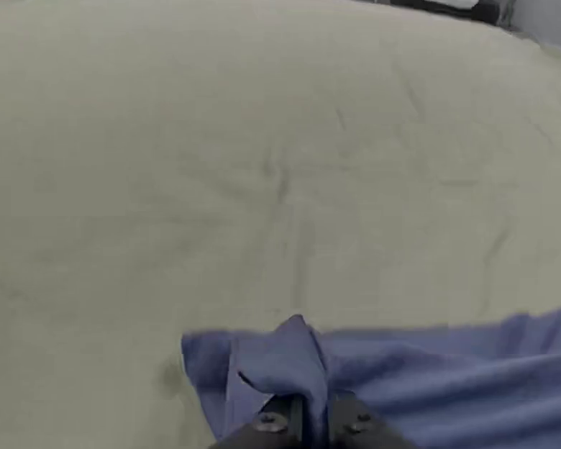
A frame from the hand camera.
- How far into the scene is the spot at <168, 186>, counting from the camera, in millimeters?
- Looks like 326 millimeters.
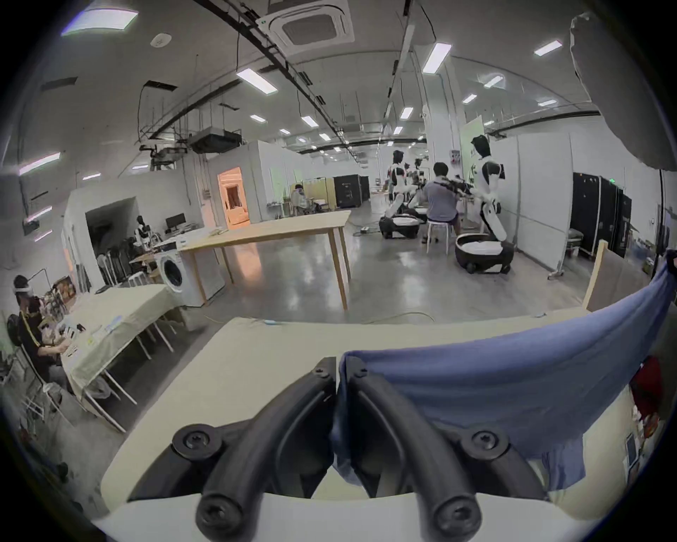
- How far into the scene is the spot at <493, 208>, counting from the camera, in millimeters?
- Looks like 1703 millimeters.
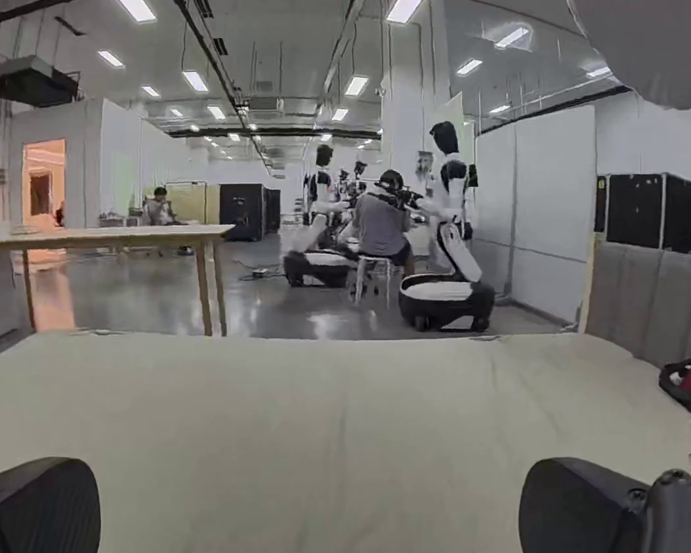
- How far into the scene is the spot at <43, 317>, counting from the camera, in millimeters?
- Looks like 2662 millimeters.
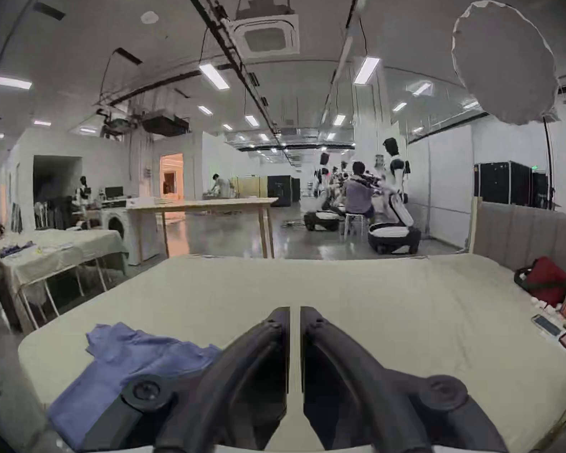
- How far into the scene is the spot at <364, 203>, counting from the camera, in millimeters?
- Looks like 2958 millimeters.
